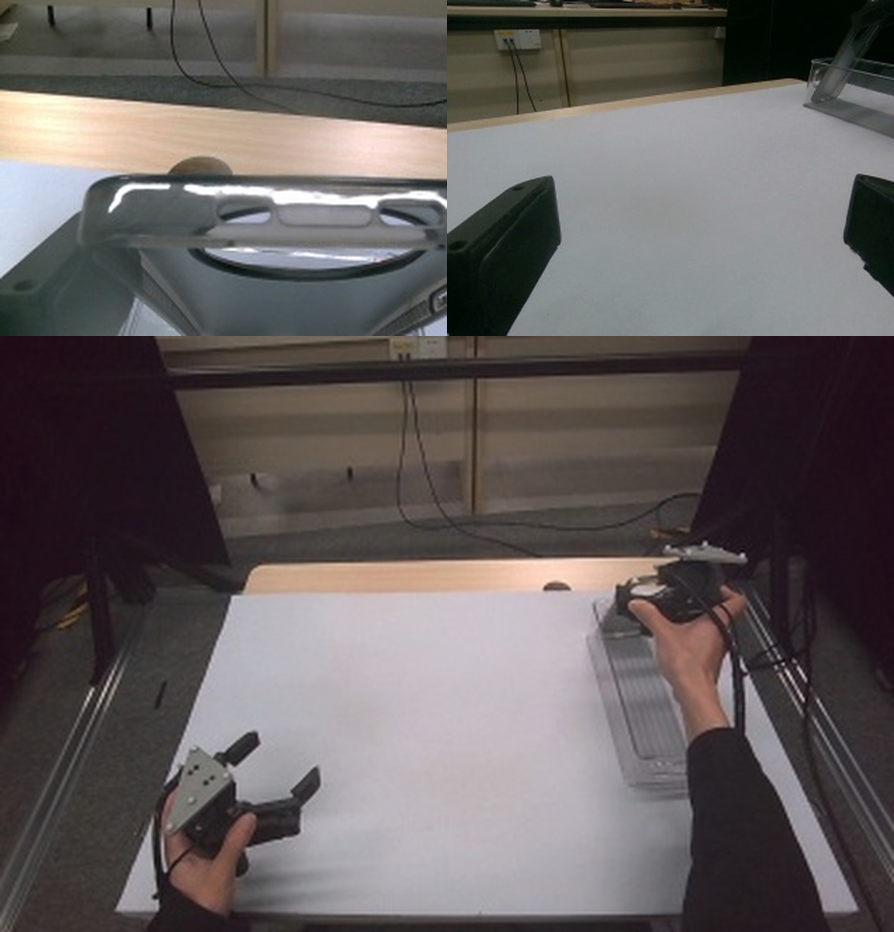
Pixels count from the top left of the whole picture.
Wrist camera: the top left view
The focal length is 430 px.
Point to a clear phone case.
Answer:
(314, 217)

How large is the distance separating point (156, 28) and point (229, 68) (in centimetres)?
44.2

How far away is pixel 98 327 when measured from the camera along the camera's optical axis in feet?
0.263

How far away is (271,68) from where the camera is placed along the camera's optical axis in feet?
5.060

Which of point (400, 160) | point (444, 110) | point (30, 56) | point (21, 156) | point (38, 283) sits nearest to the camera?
point (38, 283)

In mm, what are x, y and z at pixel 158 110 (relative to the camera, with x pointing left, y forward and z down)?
(55, 383, -49)

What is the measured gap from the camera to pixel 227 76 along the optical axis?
1.590m

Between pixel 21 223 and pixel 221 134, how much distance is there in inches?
6.21

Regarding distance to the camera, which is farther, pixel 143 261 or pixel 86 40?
pixel 86 40

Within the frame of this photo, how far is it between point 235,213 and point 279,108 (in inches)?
55.82

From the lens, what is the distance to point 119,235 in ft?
0.215

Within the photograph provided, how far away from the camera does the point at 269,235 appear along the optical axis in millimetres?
63

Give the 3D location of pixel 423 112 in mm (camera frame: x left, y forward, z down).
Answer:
(-666, 1381, -185)

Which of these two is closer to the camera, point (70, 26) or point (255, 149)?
point (255, 149)

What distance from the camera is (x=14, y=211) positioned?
28.4 centimetres

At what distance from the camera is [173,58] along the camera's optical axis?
66.91 inches

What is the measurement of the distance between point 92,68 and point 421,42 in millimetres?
1274

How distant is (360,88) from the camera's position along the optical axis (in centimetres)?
148.8
